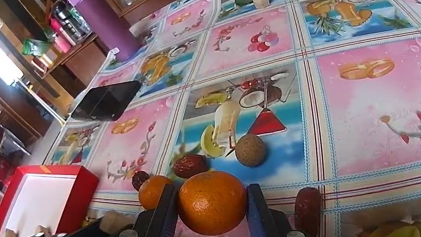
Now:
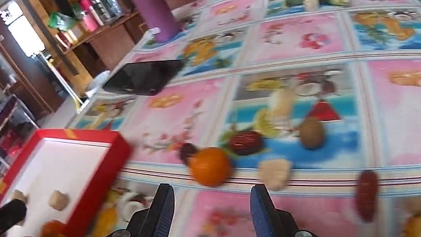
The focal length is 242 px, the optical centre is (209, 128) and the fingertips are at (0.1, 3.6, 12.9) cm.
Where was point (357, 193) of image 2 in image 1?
[297, 212]
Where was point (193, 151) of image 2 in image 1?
[145, 178]
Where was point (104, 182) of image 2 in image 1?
[78, 213]
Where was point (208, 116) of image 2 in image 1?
[160, 139]
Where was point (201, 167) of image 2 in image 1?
[146, 195]
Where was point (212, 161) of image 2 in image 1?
[155, 189]
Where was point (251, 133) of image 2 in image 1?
[191, 157]
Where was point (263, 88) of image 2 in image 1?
[209, 103]
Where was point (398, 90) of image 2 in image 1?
[351, 86]
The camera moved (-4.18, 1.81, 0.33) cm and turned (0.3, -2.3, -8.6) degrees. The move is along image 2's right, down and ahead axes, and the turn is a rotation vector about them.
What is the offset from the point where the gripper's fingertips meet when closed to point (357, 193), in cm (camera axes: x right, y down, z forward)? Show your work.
In image 1: (297, 212)
Lens distortion: too large to triangulate
Depth ≈ 11.9 cm
Right of the camera ≈ 8.7 cm
Down from the camera ≈ 3.8 cm
Offset = (right, down, depth) - fingertips = (8.7, 3.8, 11.9) - (0.1, 3.6, 12.9) = (8.6, 0.2, -1.0) cm
Between the fingers? no
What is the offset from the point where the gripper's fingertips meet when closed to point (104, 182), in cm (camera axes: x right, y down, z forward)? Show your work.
In image 1: (78, 213)
Lens distortion: too large to triangulate
Depth ≈ 22.6 cm
Right of the camera ≈ -10.6 cm
Down from the camera ≈ 5.5 cm
Offset = (right, down, depth) - fingertips = (-10.6, 5.5, 22.6) - (0.1, 3.6, 12.9) = (-10.7, 1.9, 9.7) cm
Between the fingers? no
